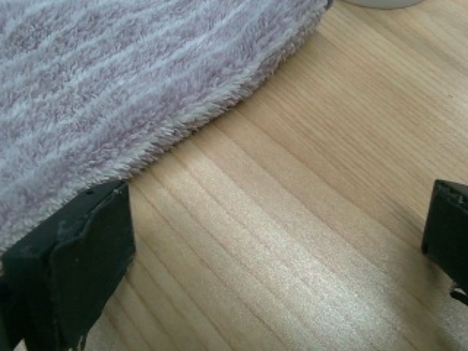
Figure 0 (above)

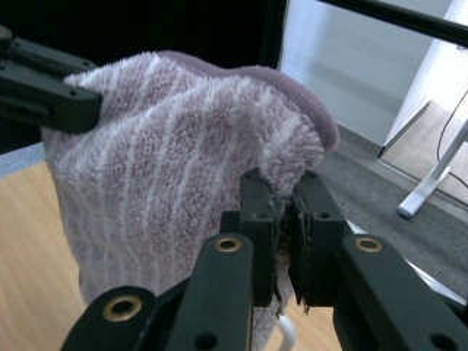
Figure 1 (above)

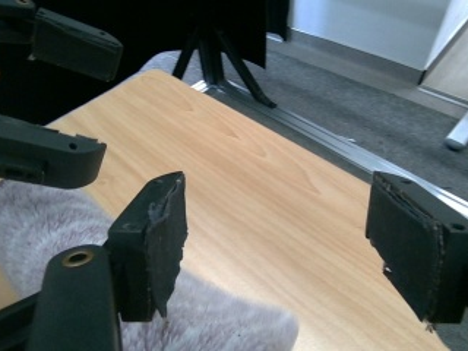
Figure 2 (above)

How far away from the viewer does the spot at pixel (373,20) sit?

1.370 m

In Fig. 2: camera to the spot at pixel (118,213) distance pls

0.371 m

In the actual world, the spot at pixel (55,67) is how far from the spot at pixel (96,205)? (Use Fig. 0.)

0.080 m

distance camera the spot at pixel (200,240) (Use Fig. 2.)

0.337 m

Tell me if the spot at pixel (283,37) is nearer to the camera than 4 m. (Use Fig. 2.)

yes

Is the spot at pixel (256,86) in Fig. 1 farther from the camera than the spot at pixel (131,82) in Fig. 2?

no

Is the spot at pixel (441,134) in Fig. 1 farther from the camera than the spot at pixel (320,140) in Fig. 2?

yes

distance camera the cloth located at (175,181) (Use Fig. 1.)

0.127 m

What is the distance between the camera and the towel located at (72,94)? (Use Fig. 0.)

0.119 m

